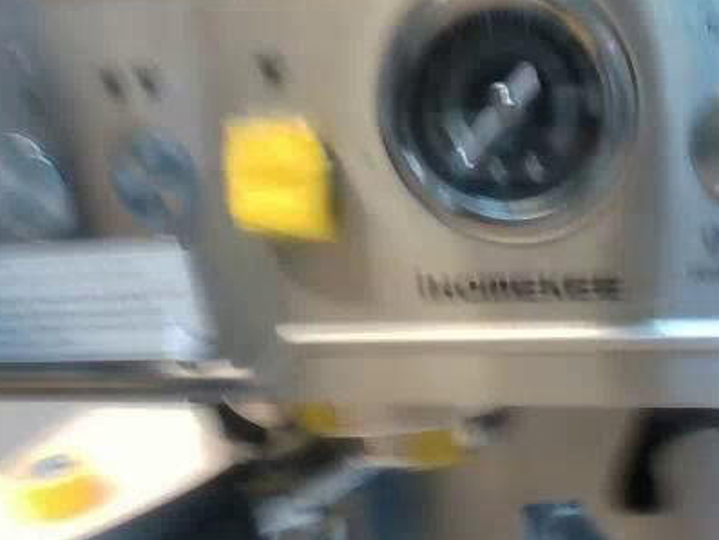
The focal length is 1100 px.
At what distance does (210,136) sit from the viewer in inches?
9.26

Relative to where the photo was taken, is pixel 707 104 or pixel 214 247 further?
pixel 214 247

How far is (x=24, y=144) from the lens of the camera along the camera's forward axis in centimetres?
25.4

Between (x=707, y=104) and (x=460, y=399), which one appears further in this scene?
(x=460, y=399)

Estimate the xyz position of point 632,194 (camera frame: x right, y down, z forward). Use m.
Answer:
(0.051, -0.014, 0.208)

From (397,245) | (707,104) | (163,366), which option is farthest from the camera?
(163,366)

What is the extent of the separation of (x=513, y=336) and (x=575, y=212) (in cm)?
2.9

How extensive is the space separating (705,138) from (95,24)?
125mm

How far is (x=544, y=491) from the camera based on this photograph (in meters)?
0.356

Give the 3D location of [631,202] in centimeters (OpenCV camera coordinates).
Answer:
(5.1, -1.3, 20.9)

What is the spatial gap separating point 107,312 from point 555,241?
0.108m

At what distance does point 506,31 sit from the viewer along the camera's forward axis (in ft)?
0.682

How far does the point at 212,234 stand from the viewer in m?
0.243

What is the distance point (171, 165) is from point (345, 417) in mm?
77

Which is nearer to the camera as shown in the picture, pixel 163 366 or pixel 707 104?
pixel 707 104

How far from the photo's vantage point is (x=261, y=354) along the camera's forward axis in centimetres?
24.8

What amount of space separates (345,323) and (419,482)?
150 millimetres

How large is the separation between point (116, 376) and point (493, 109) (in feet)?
0.370

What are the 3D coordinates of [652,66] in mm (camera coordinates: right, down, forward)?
(53, -37, 201)

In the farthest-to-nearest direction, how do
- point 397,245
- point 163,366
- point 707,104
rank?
1. point 163,366
2. point 397,245
3. point 707,104

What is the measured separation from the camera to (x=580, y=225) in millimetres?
213

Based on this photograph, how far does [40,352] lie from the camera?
272 mm

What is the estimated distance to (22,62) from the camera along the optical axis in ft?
0.810
